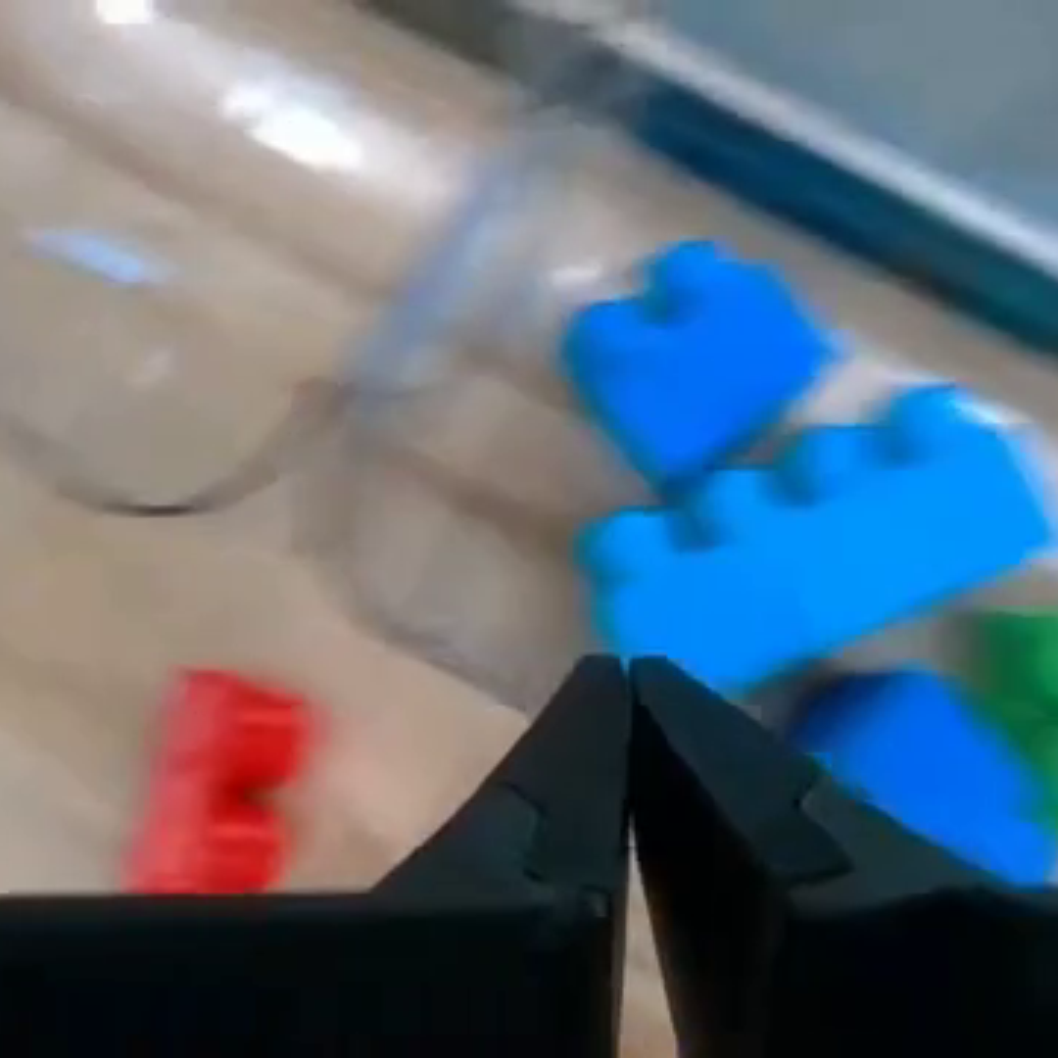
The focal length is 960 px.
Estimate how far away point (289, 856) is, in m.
0.280
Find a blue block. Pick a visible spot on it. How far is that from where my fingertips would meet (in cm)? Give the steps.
Where the fingertips would meet: at (636, 695), depth ≈ 10.9 cm
Blue block: at (692, 357), depth ≈ 27.5 cm
Forward = object depth - fingertip depth = 27.5 - 10.9 = 16.6 cm
Right of the fingertips ≈ 3.2 cm
Down from the fingertips ≈ -6.9 cm
Distance = √(forward² + right² + down²) = √(16.6² + 3.2² + (-6.9)²) = 18.3 cm
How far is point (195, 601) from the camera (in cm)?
29.5
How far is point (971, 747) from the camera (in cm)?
22.3
